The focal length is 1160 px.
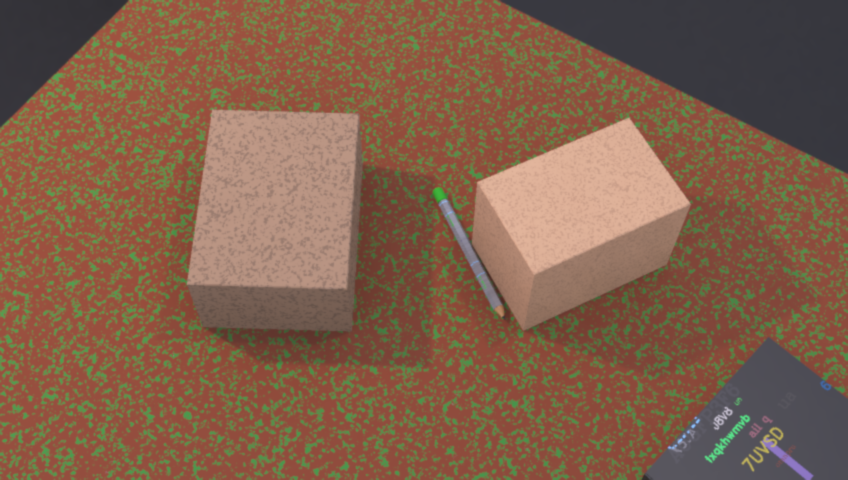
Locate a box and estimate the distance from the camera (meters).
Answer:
(278, 221), 0.870 meters

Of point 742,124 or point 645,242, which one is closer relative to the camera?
point 645,242

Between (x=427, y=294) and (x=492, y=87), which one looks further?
(x=492, y=87)

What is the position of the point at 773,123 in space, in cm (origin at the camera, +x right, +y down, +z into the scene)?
(56.9, -19.0, 188.7)

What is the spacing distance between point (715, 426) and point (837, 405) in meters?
0.094

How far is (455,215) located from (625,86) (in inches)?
8.08

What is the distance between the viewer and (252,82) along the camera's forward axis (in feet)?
3.366

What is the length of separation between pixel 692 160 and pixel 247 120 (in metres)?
0.377

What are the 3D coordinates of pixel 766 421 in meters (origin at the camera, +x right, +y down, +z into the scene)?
(0.252, 0.134, 0.854)

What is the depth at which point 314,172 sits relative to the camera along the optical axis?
89.2 cm

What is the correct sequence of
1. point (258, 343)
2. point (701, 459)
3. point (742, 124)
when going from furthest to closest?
point (742, 124) → point (258, 343) → point (701, 459)

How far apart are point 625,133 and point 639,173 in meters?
0.037

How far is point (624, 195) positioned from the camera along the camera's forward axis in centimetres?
85.8

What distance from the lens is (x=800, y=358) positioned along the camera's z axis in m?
0.899

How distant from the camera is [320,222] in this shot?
0.870 m

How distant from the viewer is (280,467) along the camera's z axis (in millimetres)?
854

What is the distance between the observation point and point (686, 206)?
0.855 m

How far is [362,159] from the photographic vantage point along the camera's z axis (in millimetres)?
978
